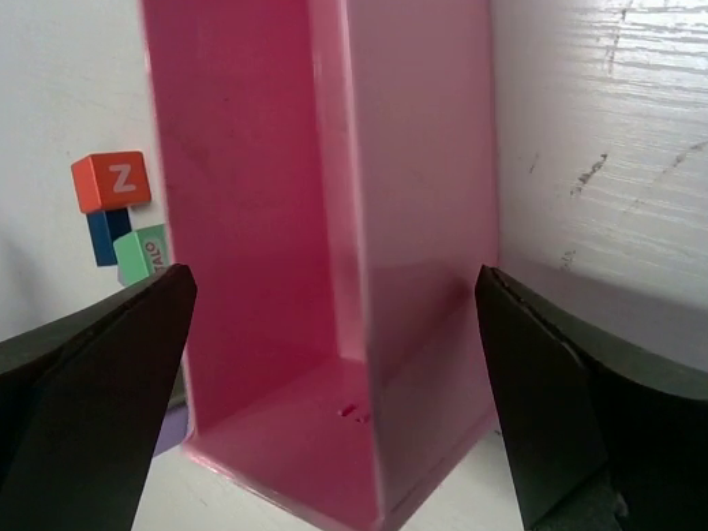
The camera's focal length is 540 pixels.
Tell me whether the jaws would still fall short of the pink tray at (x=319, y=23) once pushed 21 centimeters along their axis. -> No
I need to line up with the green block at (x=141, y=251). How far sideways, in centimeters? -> 10.2 centimeters to the left
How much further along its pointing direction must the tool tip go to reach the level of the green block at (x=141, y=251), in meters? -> Approx. 0.073 meters
